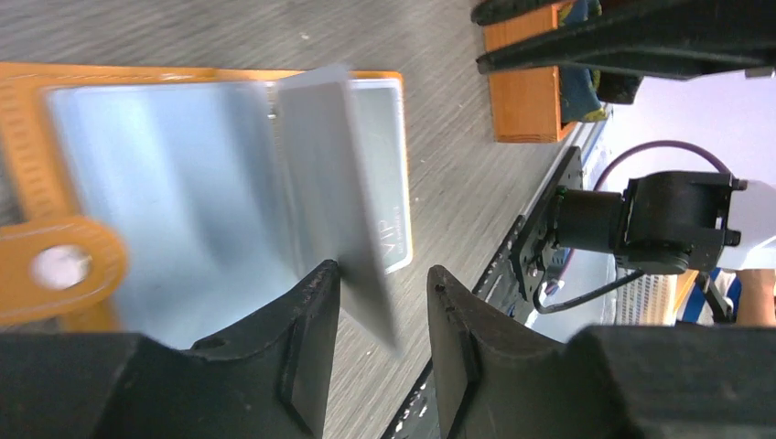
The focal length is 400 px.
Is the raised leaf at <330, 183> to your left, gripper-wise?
Yes.
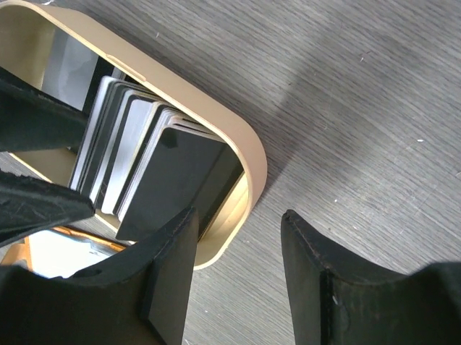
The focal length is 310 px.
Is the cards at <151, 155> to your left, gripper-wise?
Yes.
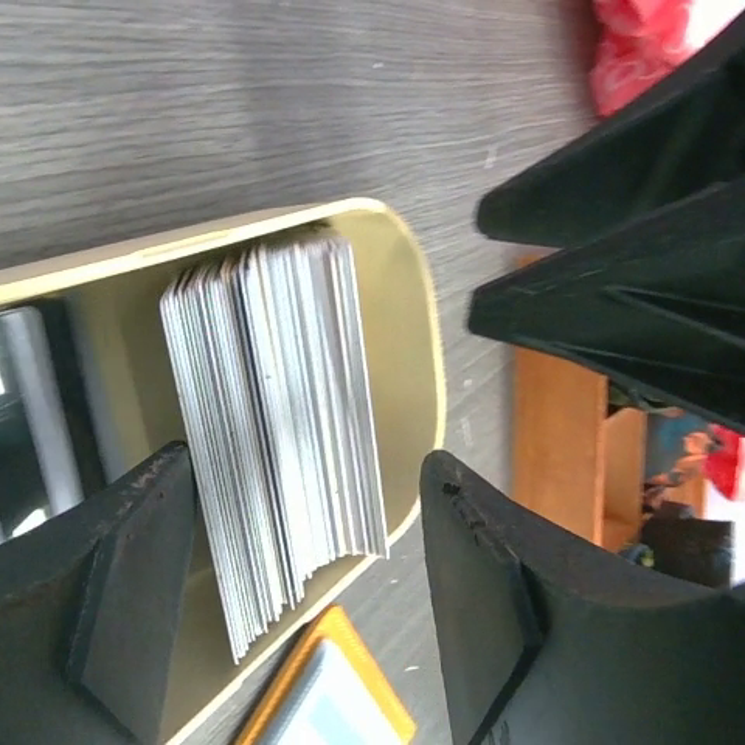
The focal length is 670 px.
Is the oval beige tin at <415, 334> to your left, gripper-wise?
No.
